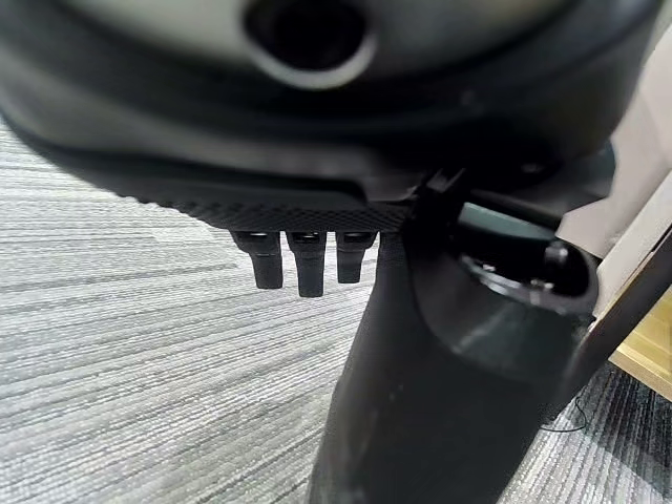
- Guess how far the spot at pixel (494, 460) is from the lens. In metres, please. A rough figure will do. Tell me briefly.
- About 0.07 m from the camera.
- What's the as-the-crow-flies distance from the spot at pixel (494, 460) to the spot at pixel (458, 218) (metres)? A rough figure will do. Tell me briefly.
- roughly 0.05 m
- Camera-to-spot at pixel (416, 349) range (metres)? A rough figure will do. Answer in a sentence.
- I'd estimate 0.06 m.
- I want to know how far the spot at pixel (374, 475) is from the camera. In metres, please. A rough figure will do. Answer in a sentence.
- I'd say 0.08 m.
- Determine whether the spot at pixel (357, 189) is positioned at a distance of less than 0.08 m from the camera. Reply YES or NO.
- YES
